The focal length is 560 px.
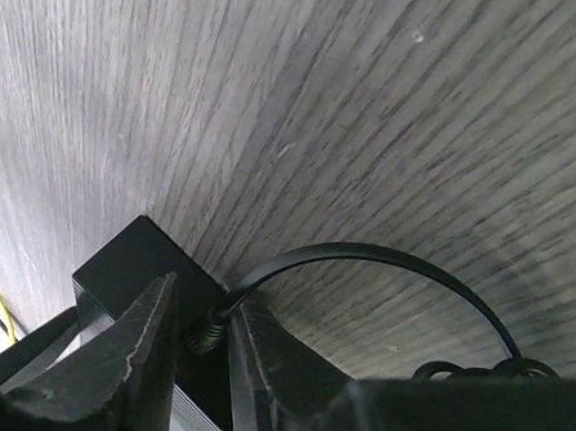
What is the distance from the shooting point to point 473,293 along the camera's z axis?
0.300ft

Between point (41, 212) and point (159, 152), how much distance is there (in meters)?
0.129

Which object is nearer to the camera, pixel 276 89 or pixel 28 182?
pixel 276 89

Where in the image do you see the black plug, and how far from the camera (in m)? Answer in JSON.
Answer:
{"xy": [211, 332], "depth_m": 0.143}

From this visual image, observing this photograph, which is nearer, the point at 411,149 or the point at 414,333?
the point at 411,149

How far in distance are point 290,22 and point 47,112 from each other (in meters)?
0.107

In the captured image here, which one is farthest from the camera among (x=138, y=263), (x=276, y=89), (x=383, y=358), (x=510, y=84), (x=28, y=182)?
(x=28, y=182)

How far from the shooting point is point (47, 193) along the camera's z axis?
21.1 cm

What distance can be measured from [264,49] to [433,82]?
2.8cm

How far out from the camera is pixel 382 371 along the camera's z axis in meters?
0.128

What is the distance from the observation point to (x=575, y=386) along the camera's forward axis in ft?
0.121

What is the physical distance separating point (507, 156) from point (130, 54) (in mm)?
76

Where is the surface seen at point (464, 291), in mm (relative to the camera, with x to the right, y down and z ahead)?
(27, 12, 91)

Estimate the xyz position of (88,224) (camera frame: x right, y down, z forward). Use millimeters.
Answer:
(-75, 3, 202)

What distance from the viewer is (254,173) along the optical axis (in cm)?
11.2

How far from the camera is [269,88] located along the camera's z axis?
0.094 metres

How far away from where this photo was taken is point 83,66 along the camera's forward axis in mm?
129

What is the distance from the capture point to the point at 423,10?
0.069m
